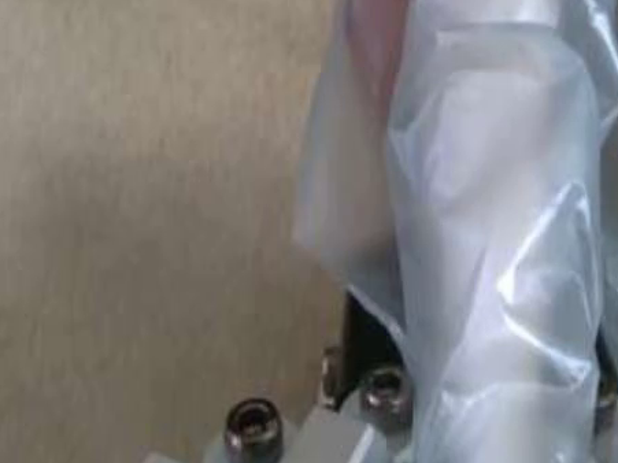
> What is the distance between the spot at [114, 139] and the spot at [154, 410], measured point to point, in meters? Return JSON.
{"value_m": 0.113}
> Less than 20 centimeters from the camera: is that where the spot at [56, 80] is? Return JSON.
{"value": false}
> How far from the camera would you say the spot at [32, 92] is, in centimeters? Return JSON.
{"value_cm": 37.9}
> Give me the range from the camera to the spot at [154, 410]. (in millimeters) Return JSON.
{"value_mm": 344}
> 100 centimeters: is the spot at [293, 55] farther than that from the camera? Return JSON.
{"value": false}
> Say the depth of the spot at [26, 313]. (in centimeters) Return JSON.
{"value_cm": 34.8}
